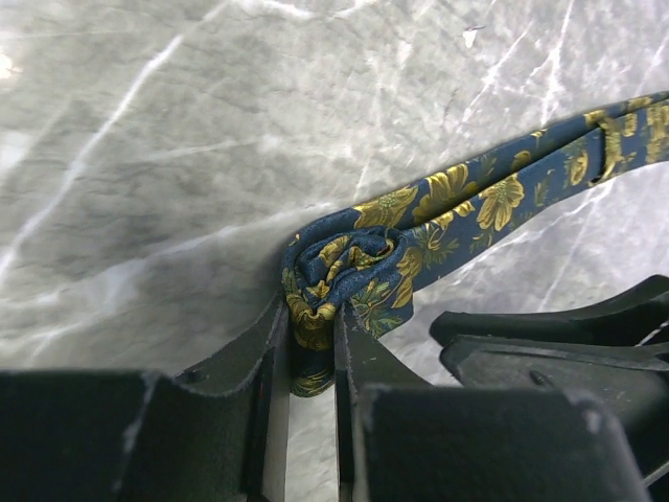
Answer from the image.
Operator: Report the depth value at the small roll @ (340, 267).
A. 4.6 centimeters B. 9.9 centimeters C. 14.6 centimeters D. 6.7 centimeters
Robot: C.
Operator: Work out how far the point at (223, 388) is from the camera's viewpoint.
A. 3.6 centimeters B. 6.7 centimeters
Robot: B.
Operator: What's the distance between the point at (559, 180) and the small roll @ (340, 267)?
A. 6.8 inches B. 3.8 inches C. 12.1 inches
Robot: A.
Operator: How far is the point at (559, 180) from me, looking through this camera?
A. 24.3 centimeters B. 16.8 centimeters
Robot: A.
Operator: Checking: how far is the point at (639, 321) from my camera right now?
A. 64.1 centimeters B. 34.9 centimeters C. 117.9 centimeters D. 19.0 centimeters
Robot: D.
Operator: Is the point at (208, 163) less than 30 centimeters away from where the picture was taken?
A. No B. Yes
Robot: B.
